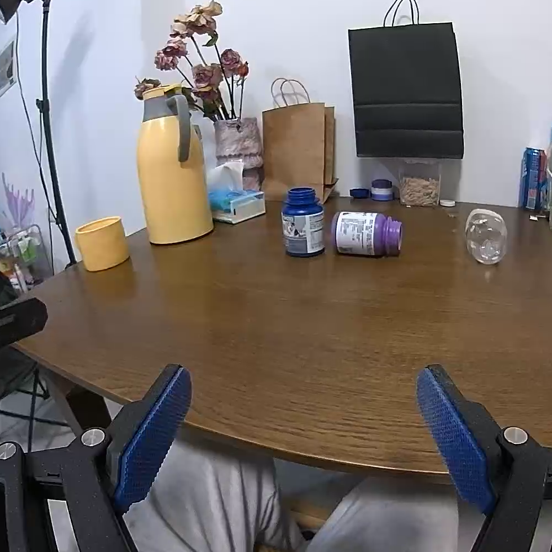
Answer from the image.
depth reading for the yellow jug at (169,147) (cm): 55.0
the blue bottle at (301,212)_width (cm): 6.0
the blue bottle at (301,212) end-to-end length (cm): 10.2
